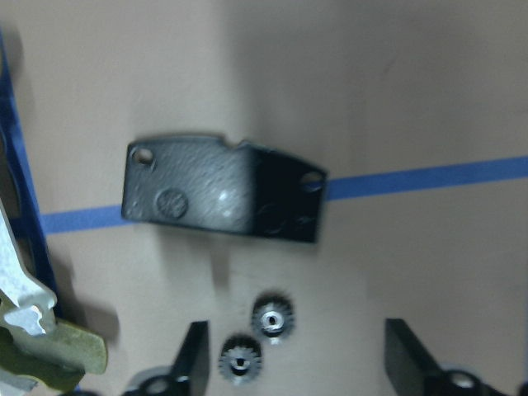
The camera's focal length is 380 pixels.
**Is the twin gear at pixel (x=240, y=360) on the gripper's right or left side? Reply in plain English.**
The answer is left.

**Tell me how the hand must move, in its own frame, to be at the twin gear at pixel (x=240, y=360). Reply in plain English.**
You'd move 26 mm left, 26 mm down and 28 mm forward.

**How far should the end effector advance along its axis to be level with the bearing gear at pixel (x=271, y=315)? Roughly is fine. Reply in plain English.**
About 28 mm along the axis.

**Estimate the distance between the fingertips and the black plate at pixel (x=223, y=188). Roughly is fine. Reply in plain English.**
My estimate: 70 mm.

